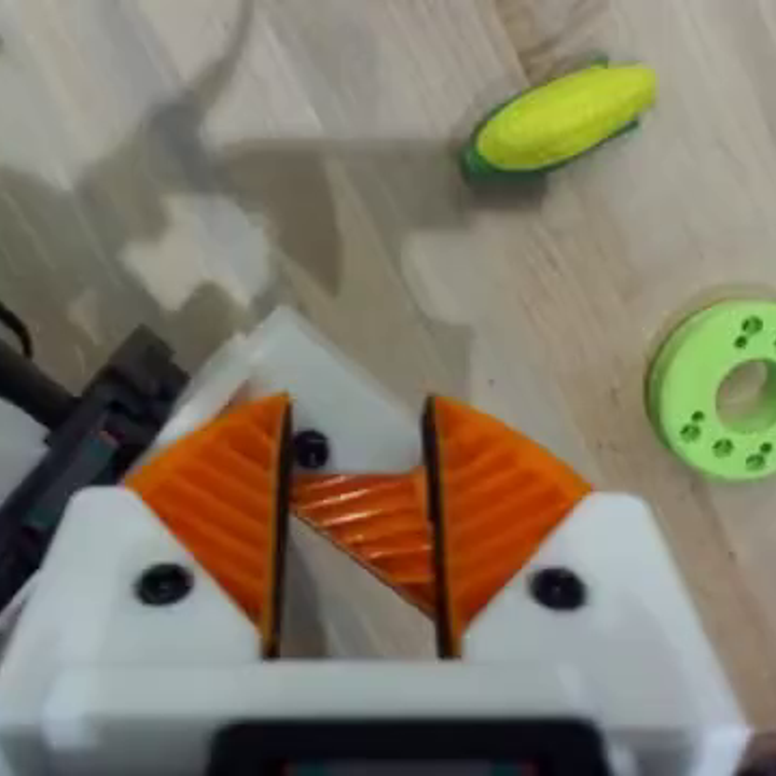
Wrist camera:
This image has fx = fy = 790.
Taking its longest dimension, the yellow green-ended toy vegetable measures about 9.1 centimeters.
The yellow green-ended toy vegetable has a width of 3.6 centimeters.
